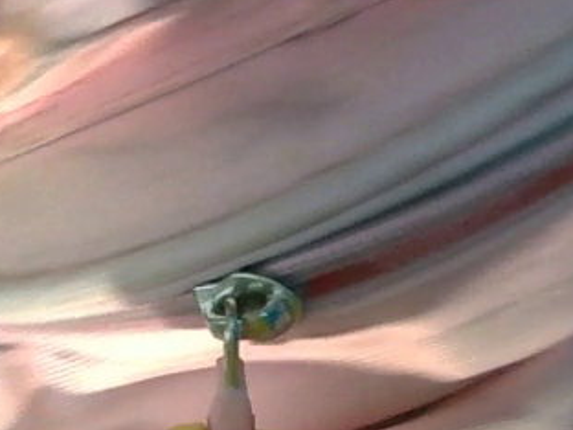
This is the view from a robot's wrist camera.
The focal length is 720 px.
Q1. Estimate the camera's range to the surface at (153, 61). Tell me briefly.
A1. 8.9 cm or so.

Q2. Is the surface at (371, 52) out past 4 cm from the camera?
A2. yes

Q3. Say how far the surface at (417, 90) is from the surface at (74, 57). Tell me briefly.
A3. Around 4.3 cm.

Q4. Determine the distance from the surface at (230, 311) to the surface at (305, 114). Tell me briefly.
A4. I get 2.7 cm.

